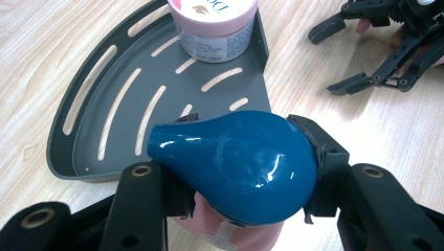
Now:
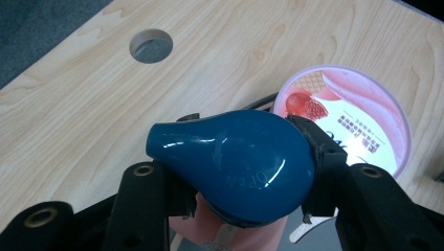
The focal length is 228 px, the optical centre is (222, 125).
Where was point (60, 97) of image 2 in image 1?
[28, 16]
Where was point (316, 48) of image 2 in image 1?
out of view
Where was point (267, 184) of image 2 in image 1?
moved
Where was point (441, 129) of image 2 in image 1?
[324, 11]
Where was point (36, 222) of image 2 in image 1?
on the gripper
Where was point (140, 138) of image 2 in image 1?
[92, 37]
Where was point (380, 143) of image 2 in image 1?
out of view
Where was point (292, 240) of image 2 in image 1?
[203, 90]
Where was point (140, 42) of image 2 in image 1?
out of view
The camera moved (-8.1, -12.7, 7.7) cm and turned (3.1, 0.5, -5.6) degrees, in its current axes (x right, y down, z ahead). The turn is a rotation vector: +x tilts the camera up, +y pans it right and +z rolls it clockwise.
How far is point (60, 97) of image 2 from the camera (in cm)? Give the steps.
In image 1: (28, 16)
Lens distortion: small
With the camera's turn undone = (28, 16) rotated by (-3.1, -0.5, 5.6) degrees = (40, 12)
Disparity in y = 12 - 97 = -85 px
Pixels from centre = 12 - 125 = -113 px
Depth = (focal length * move down - pixels from centre * move ahead) / disparity = (228 * (-12.7) - (-113) * 7.7) / (-85) = (-2895.6 - (-870.1)) / (-85) = -2025.5 / (-85) = 23.8 cm
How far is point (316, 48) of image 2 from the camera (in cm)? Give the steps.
In image 1: out of view, so can't triangulate
Depth by eye ≈ 27.0 cm
